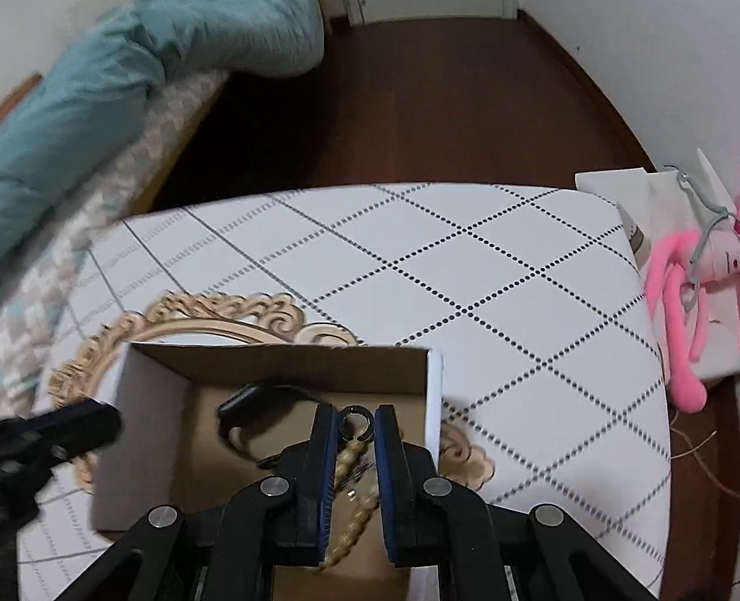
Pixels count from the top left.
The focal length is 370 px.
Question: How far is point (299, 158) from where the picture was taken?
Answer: 1.055m.

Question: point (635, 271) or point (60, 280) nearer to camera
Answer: Point (635, 271).

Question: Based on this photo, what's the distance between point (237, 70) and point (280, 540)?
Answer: 0.942m.

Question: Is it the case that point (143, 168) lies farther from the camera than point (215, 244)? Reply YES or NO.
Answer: YES.

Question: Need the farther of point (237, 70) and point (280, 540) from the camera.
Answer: Point (237, 70).

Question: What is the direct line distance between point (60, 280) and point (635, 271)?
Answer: 0.602m.

